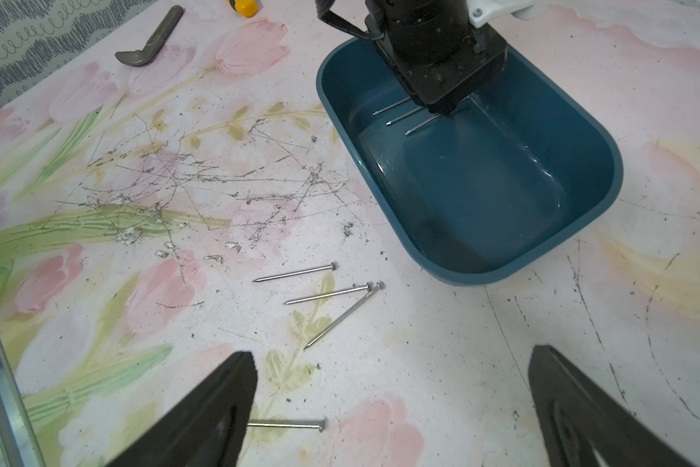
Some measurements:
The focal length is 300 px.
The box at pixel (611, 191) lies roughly 18.3 cm from the fingertips.
